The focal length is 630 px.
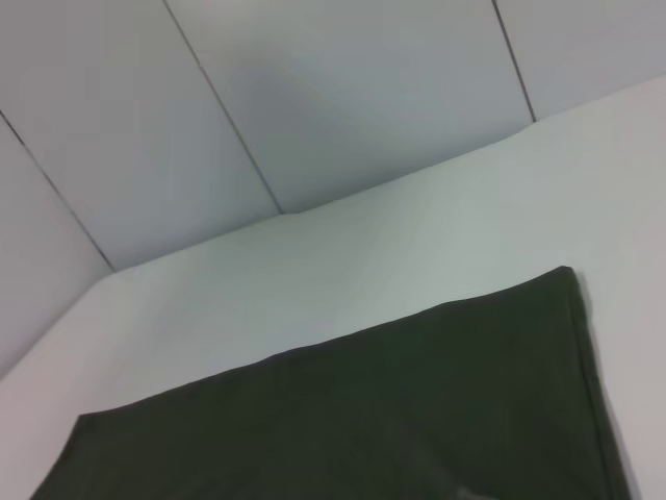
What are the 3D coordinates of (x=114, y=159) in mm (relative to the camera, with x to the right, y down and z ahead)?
(-358, -146, 1012)

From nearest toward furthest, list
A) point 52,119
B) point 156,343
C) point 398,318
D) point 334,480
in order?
point 334,480 < point 398,318 < point 156,343 < point 52,119

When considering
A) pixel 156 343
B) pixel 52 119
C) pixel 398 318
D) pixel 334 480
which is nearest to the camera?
pixel 334 480

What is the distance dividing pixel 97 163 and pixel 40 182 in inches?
4.74

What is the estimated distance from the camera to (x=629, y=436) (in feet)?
1.170

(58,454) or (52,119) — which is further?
(52,119)

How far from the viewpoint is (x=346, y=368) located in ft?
1.779

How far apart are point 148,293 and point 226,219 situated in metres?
0.168

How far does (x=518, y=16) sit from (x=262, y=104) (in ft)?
1.171

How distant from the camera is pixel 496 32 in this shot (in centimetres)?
77.1

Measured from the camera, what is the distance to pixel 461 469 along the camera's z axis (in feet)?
1.280

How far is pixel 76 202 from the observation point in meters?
1.082

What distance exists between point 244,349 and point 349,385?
0.178 meters

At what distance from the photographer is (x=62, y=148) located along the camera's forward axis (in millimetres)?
1023

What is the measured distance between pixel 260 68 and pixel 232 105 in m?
0.074

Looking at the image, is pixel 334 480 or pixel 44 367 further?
pixel 44 367

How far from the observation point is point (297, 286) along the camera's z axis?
0.736 m

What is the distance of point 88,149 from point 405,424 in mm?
773

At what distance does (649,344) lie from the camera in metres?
0.409

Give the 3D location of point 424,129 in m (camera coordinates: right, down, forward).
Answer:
(0.115, -0.166, 0.859)

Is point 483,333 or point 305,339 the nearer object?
point 483,333

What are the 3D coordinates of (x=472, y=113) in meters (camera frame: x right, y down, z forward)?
(0.175, -0.182, 0.832)

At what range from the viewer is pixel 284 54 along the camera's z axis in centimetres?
84.6
